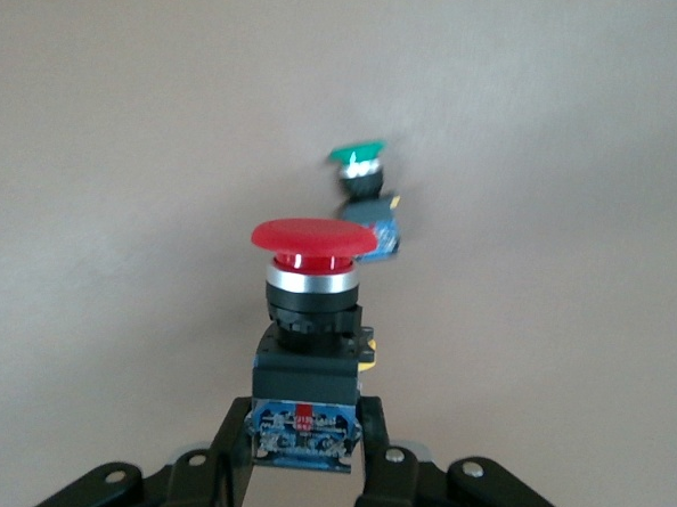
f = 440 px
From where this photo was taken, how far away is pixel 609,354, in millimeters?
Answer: 341 millimeters
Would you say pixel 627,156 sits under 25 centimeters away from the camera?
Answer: no
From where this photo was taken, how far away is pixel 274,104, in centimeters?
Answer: 31.3 centimeters
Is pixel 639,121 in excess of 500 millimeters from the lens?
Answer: no
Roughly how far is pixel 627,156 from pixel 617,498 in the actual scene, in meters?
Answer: 0.281 meters
